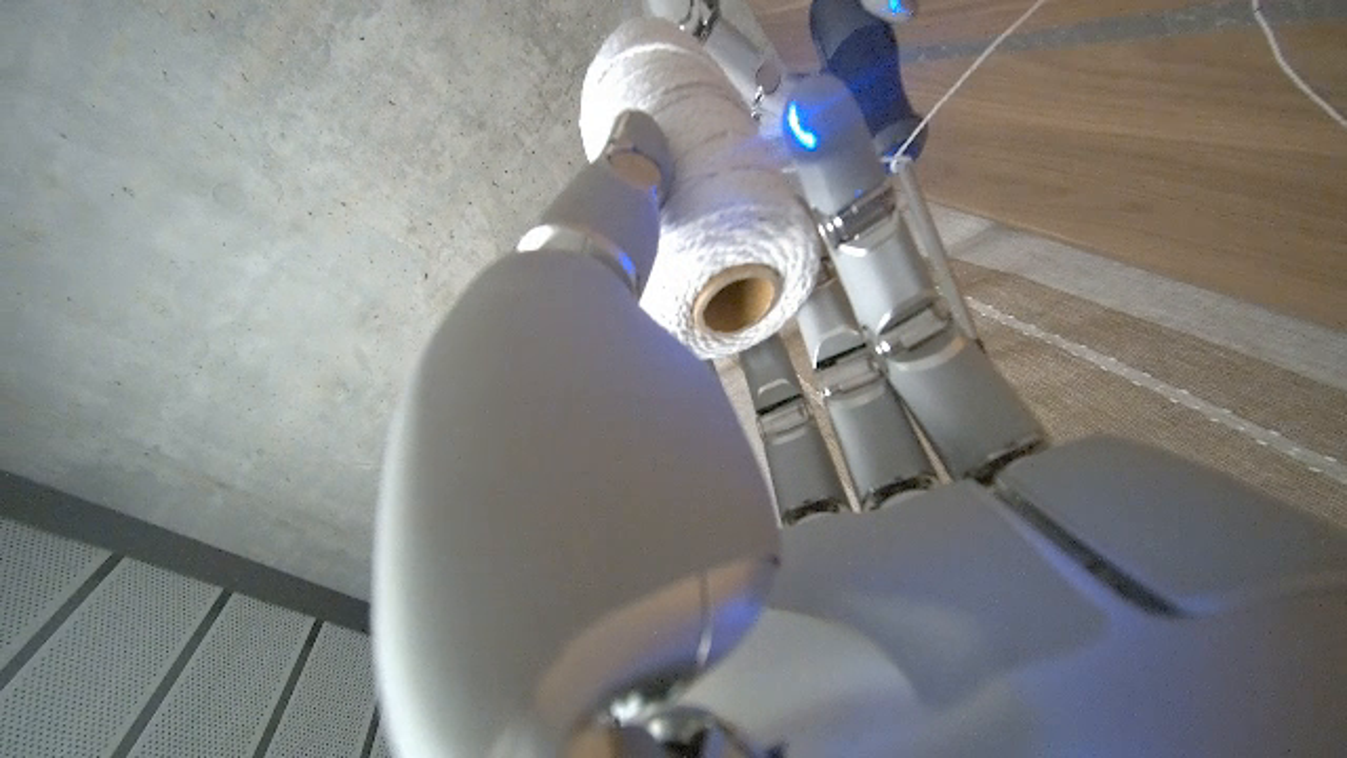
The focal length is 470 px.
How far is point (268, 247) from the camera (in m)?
0.82
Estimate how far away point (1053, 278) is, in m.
0.54
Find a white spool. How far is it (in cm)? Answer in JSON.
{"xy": [737, 264], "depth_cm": 12.2}
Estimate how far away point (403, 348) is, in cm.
94.3
